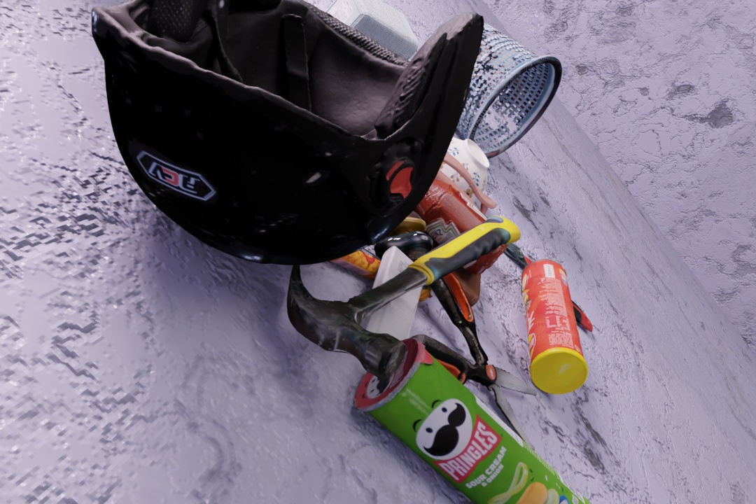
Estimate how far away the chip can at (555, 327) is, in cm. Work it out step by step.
Edges: (535, 261), (563, 393)
Physical size parallel to the image plane ≈ 18.6 cm
Size in the image = √((563 - 535)² + (393 - 261)²) = 135 px
Focal length ≈ 640 px
Distance from the camera = focal length · physical size / size in the image = 640 · 18.6 / 135 = 88.2 cm
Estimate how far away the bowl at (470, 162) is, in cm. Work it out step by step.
Edges: (446, 152), (487, 176)
Physical size parallel to the image plane ≈ 7.4 cm
Size in the image = √((487 - 446)² + (176 - 152)²) = 48 px
Distance from the camera = focal length · physical size / size in the image = 640 · 7.4 / 48 = 98.7 cm
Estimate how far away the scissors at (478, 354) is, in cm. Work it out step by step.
Edges: (437, 280), (527, 442)
Physical size parallel to the image plane ≈ 19.6 cm
Size in the image = √((527 - 437)² + (442 - 280)²) = 185 px
Distance from the camera = focal length · physical size / size in the image = 640 · 19.6 / 185 = 67.8 cm
